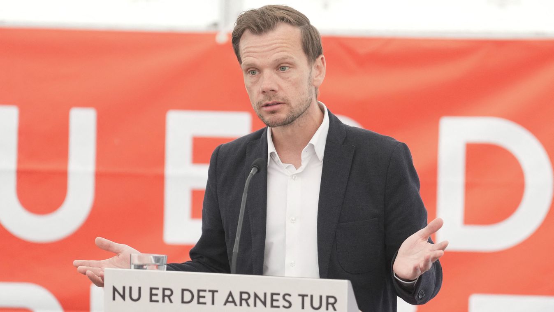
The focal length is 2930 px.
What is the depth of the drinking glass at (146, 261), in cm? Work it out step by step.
Opposite edges: (130, 261), (166, 262)
True span across the view ≈ 6.3 cm
Apparent span = √((166 − 130)² + (262 − 261)²) = 36 px
Distance from the camera = focal length × true span / apparent span = 2930 × 6.3 / 36 = 512.8 cm
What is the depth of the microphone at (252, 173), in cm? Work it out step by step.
Opposite edges: (260, 157), (230, 271)
True span across the view ≈ 20.8 cm
Apparent span = √((260 − 230)² + (271 − 157)²) = 118 px
Distance from the camera = focal length × true span / apparent span = 2930 × 20.8 / 118 = 516.5 cm
